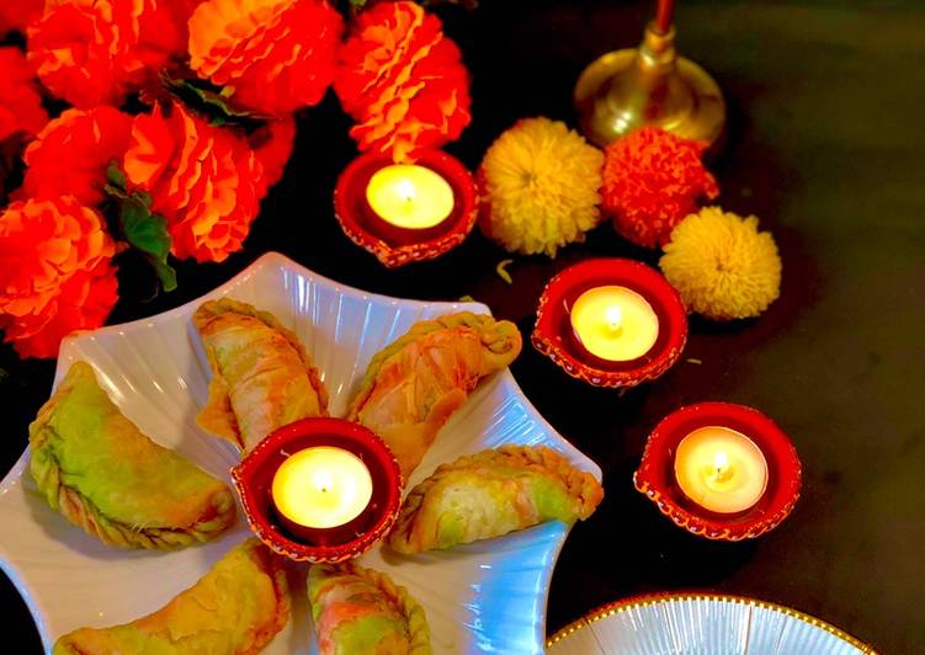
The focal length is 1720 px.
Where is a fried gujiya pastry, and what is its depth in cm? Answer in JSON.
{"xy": [494, 498], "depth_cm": 65.4}
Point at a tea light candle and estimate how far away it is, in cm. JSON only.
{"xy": [322, 488], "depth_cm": 64.8}
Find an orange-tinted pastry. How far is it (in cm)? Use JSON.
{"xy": [202, 614], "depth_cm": 63.2}
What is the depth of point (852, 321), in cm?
78.8
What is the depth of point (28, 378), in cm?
72.5
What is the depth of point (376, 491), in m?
0.65
